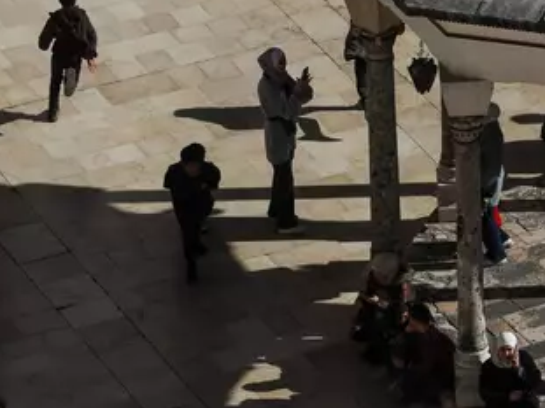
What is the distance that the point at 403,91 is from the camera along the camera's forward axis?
44.1 meters

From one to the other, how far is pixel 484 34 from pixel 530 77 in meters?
0.65

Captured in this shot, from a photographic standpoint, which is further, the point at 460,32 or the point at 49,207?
the point at 49,207

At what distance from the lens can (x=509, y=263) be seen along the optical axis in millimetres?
40356

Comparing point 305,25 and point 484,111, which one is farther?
point 305,25

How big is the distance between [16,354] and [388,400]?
4152mm

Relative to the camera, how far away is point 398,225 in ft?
131

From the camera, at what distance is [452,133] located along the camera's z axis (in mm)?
36826

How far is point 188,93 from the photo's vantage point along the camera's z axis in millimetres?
44362

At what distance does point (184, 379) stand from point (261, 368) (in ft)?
2.75

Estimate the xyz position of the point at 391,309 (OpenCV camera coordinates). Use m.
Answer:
(1.26, 1.11, 38.57)

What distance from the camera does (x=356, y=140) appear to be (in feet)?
142

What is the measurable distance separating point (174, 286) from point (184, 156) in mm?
1553

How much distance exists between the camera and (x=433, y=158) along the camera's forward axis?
42761mm

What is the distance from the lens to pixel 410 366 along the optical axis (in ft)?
125

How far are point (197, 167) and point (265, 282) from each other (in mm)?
1566

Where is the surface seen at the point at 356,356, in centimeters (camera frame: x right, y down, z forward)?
(90, 164, 3916)

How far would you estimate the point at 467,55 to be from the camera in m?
36.0

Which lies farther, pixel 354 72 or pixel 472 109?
pixel 354 72

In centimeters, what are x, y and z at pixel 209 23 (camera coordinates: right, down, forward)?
(-79, -226, 4581)

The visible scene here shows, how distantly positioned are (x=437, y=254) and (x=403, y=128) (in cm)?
323
